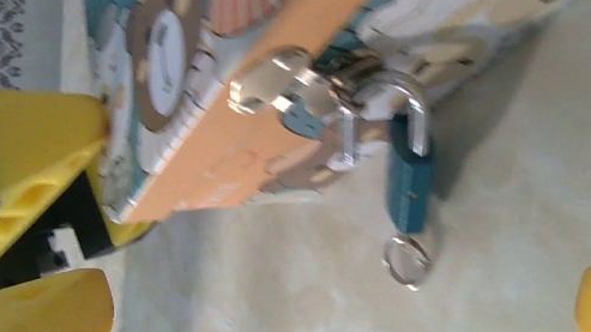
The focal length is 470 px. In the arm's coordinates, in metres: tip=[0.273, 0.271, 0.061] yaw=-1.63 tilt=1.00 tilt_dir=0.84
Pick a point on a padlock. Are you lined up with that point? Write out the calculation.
Padlock: at (410, 177)
Spot straight below the gripper: (491, 257)
Error right in the image ~ -0.009 m
Error up in the image ~ 0.021 m
Image right, in the arm's axes = (cos(yaw), sin(yaw)) = (cos(-1.63), sin(-1.63)) = (-0.059, -0.998)
Image up, in the arm's axes = (-sin(yaw), cos(yaw)) = (0.998, -0.059)
Move = error right * image right + error up * image up = -0.009 * (-0.059, -0.998) + 0.021 * (0.998, -0.059) = (0.021, 0.008) m
New position = tip + move = (0.273, 0.271) + (0.021, 0.008) = (0.294, 0.279) m
Distance to move = sqrt(0.021**2 + 0.008**2) = 0.022 m
Lined up (within 0.02 m)? 0.022 >= 0.02, so no
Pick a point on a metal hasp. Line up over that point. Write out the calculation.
Metal hasp: at (272, 78)
Spot straight below the gripper: (491, 257)
Error right in the image ~ -0.007 m
Error up in the image ~ 0.042 m
Image right, in the arm's axes = (cos(yaw), sin(yaw)) = (cos(-1.63), sin(-1.63)) = (-0.059, -0.998)
Image up, in the arm's axes = (-sin(yaw), cos(yaw)) = (0.998, -0.059)
Move = error right * image right + error up * image up = -0.007 * (-0.059, -0.998) + 0.042 * (0.998, -0.059) = (0.042, 0.005) m
New position = tip + move = (0.273, 0.271) + (0.042, 0.005) = (0.315, 0.276) m
Distance to move = sqrt(0.042**2 + 0.005**2) = 0.042 m
Lined up to begin with (within 0.02 m)? 0.042 >= 0.02, so no
